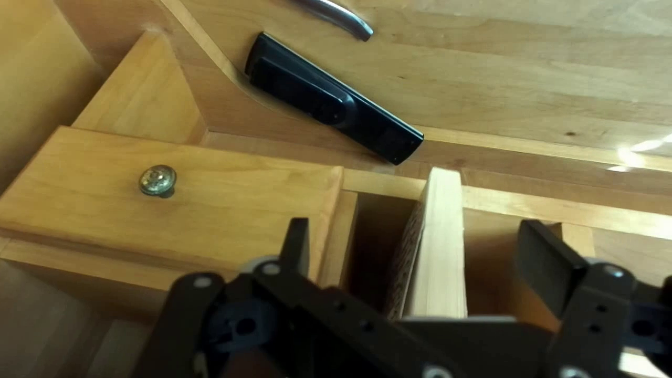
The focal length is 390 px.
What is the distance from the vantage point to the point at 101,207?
23.4 cm

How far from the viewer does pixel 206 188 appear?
0.240m

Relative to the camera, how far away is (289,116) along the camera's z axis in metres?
0.429

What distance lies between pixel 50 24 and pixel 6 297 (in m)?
0.260

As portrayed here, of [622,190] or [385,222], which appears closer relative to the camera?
[385,222]

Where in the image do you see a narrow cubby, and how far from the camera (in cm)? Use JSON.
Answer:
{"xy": [379, 226], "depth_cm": 29.0}

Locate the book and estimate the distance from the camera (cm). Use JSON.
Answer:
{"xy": [445, 246], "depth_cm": 19.6}

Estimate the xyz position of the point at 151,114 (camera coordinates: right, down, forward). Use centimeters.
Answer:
(-17.8, -7.3, 36.8)

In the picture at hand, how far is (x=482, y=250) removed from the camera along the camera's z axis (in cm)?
28.9

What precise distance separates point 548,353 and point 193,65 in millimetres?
407

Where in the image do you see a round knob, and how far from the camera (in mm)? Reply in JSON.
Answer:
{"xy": [157, 180], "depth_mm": 225}

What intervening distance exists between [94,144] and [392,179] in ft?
0.669

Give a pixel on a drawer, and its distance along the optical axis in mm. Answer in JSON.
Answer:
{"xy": [220, 204], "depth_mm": 234}

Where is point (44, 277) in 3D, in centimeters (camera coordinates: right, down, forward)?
(-20.1, 5.9, 26.3)

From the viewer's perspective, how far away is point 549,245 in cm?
13.5

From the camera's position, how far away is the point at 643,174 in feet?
1.294

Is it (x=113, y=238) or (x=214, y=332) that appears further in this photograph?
(x=113, y=238)

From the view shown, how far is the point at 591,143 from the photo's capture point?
393 mm

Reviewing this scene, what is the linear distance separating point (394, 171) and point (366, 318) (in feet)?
1.147

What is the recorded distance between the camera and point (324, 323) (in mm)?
85

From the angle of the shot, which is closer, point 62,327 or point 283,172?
point 283,172
